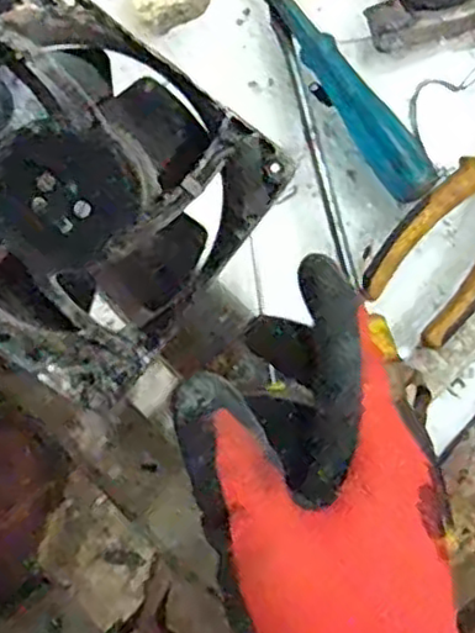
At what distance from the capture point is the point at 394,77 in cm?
41.0

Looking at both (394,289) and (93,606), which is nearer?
(394,289)

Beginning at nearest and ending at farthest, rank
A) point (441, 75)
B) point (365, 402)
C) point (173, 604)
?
point (365, 402)
point (441, 75)
point (173, 604)

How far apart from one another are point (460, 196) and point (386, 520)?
207mm

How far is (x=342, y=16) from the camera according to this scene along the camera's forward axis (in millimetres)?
425

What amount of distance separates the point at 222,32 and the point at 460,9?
135 mm

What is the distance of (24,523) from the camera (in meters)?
0.672

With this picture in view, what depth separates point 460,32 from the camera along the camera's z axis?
0.404 meters

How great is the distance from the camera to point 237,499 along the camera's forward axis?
24.5 cm

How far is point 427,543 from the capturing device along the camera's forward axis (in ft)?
0.825

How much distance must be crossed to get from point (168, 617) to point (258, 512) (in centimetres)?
48.9

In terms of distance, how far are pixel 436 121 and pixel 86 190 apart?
222 mm

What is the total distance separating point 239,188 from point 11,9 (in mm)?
98

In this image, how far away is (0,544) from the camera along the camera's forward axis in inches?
25.72

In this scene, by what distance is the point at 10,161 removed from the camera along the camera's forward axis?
0.888ft

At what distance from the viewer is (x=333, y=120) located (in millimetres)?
418

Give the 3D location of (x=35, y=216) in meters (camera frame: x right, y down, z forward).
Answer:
(-0.070, -0.036, 0.277)

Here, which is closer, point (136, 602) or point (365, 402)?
point (365, 402)

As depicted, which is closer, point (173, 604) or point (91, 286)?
point (91, 286)

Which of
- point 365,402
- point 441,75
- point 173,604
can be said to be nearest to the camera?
point 365,402

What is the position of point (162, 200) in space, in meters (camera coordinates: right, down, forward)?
(-0.026, -0.042, 0.274)

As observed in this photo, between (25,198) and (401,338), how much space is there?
0.220m

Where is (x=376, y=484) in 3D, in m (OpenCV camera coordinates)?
(0.046, 0.054, 0.254)
